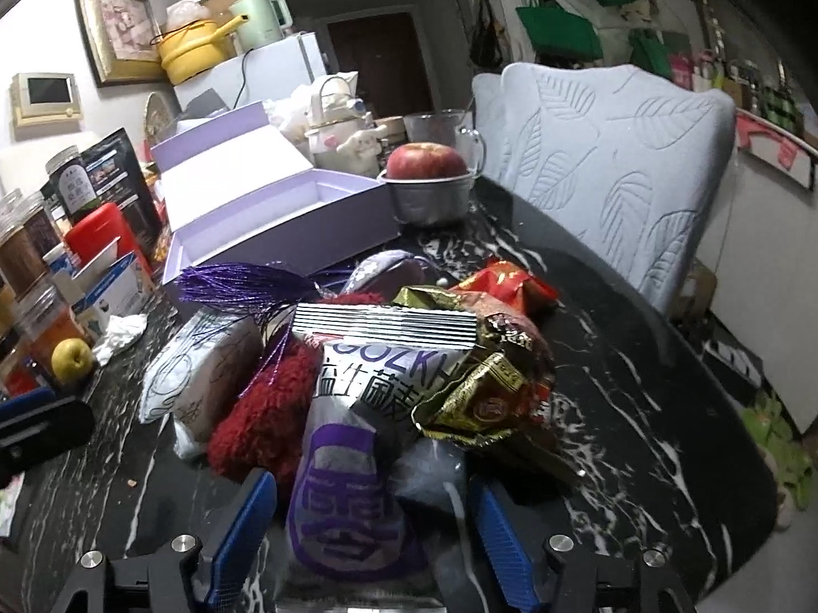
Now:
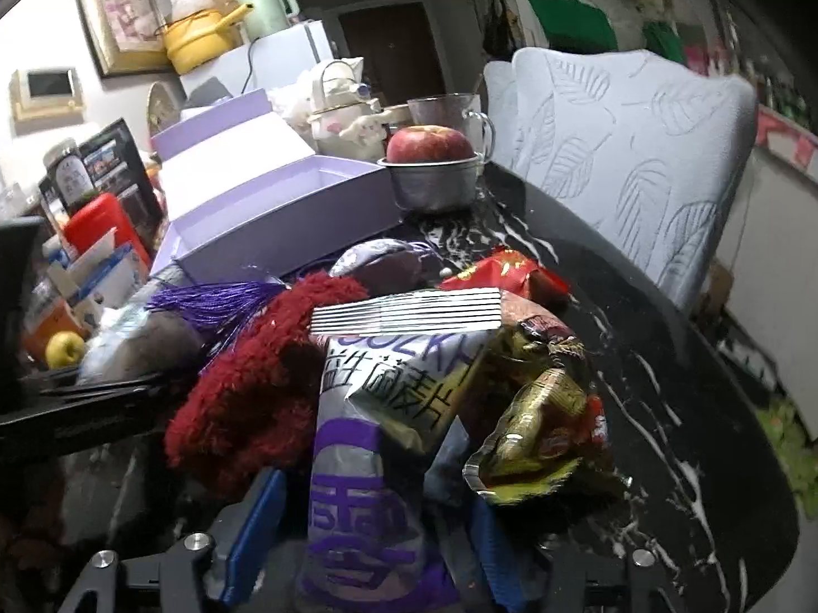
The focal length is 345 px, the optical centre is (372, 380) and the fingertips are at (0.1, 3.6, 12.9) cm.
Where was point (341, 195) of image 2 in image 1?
[343, 209]
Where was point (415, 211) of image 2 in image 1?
[412, 224]
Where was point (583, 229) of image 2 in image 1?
[569, 240]
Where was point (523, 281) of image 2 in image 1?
[516, 290]
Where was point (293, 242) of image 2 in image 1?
[297, 254]
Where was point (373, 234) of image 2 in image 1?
[373, 247]
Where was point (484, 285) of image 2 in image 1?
[482, 294]
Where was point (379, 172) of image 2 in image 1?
[380, 188]
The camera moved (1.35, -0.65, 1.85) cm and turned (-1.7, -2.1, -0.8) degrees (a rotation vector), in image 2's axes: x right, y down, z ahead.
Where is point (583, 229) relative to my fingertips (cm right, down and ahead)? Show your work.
Match in image 1: (569, 240)
Lens distortion: too large to triangulate
Estimated depth ≈ 23.4 cm
Right of the camera ≈ 18.0 cm
Down from the camera ≈ -12.8 cm
Offset = (right, down, depth) − fingertips = (18.0, -12.8, 23.4) − (0.1, 3.6, 12.9) = (17.9, -16.4, 10.5) cm
Between the fingers? no
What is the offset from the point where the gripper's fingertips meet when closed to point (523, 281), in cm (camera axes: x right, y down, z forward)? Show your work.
Match in image 1: (516, 290)
Lens distortion: significant, but it mostly cancels in the depth
Corrected for the turn = (516, 290) rotated by (1.7, 2.1, 0.8) degrees = (534, 280)
Parallax in x = 534 − 523 = 11 px
Pixels from centre = 534 − 372 = 162 px
Depth = (focal length × move right − pixels from centre × move ahead) ÷ parallax = (345 × 1.35 − 162 × 1.85) ÷ 11 = (465.75 − 299.7) ÷ 11 = 166.05 ÷ 11 = 15.1 cm
Right of the camera ≈ 7.3 cm
Down from the camera ≈ -4.8 cm
Offset = (right, down, depth) − fingertips = (7.3, -4.8, 15.1) − (0.1, 3.6, 12.9) = (7.2, -8.4, 2.2) cm
Between the fingers? no
